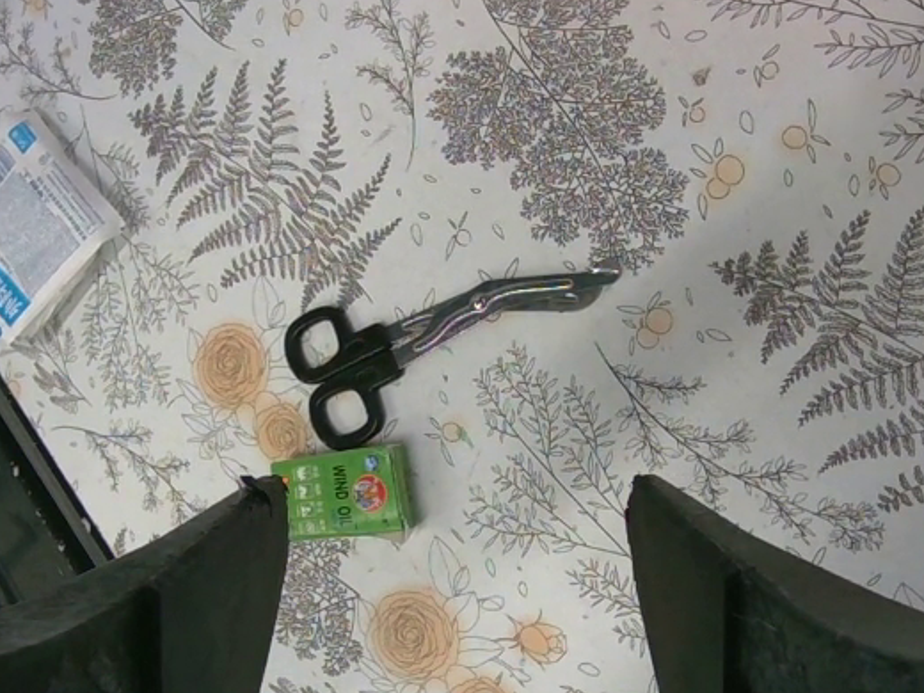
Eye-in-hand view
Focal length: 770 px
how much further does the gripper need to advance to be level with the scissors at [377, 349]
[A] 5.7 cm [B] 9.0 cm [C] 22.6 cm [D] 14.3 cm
[D] 14.3 cm
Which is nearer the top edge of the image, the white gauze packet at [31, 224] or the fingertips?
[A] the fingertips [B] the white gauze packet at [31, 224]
[B] the white gauze packet at [31, 224]
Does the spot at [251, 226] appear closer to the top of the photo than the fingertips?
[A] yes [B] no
[A] yes
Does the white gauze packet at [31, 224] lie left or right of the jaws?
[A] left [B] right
[A] left
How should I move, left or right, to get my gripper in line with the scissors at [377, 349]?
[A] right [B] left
[B] left
